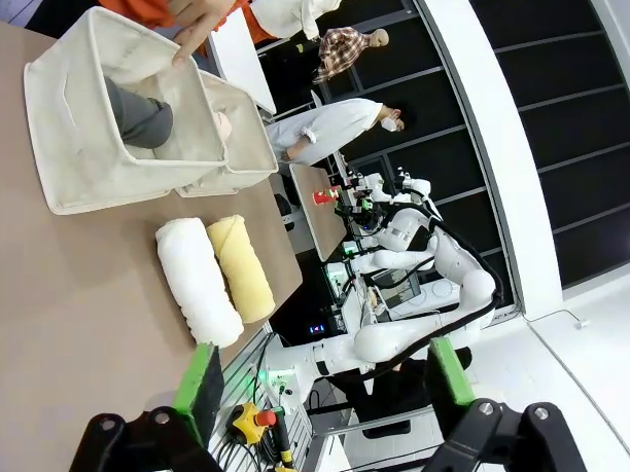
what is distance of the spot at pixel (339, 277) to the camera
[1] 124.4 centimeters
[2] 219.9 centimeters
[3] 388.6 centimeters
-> [2]
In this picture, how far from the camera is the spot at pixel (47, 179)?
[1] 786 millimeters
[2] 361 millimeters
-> [2]
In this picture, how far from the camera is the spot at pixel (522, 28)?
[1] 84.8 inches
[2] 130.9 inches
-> [2]
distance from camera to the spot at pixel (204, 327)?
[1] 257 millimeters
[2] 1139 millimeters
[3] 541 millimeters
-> [3]
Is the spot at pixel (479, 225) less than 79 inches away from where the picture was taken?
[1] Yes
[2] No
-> [2]
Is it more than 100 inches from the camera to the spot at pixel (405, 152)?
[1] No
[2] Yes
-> [2]
